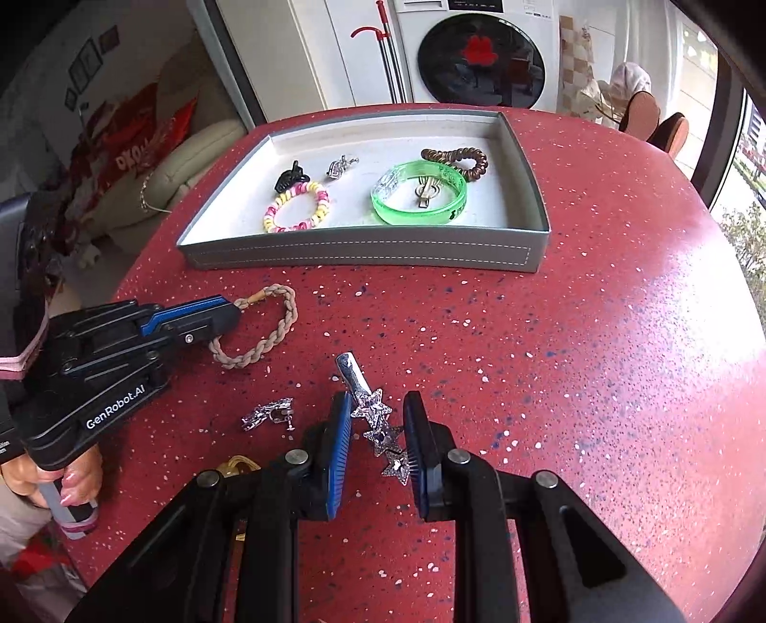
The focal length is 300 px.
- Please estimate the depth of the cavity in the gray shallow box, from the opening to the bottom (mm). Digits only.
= 32
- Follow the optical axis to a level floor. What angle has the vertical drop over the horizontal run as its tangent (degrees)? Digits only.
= 56
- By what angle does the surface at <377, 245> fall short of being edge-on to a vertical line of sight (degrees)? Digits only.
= 3
